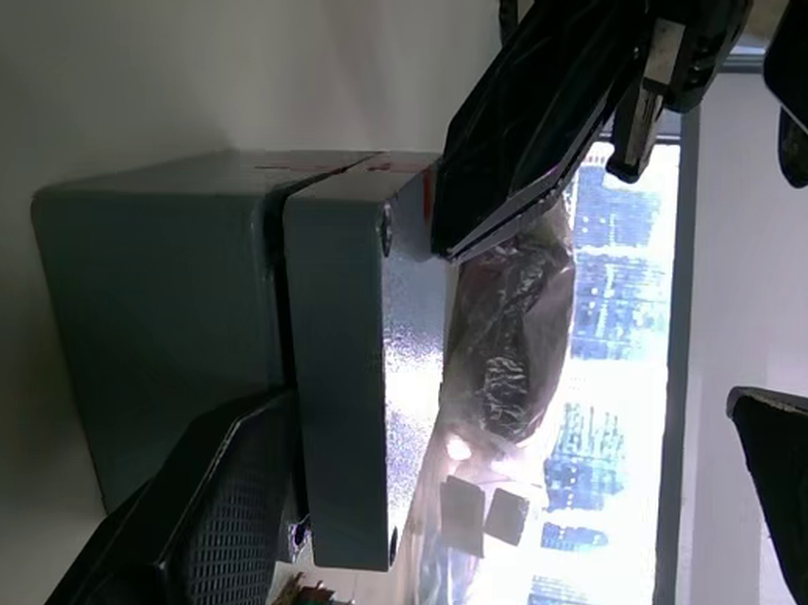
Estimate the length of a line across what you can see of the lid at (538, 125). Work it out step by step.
Physical span ≈ 2.5 cm
Edges: (478, 86), (584, 155)
Span in the image = sqrt((584 - 478)^2 + (155 - 86)^2) = 126 px
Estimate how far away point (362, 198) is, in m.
0.087
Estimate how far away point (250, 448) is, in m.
0.077
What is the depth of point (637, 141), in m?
0.151
